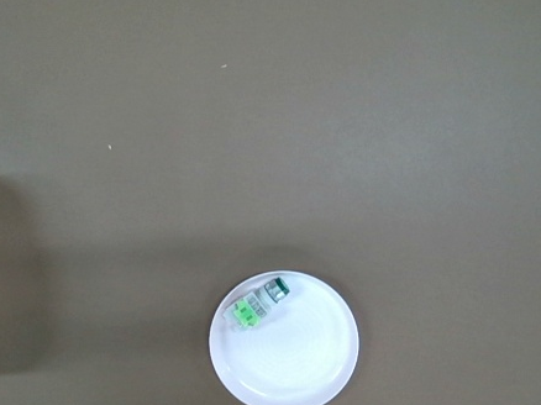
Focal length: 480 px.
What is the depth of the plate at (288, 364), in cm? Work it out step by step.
True size: about 18.5 cm
Edges: (209, 342), (358, 342)
Size in pixels = 358 - 209 = 149 px
Depth = focal length * true size / size in pixels = 480 * 18.5 / 149 = 59.6 cm
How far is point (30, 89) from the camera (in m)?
0.57
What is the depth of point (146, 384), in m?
0.63
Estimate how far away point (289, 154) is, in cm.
56.9
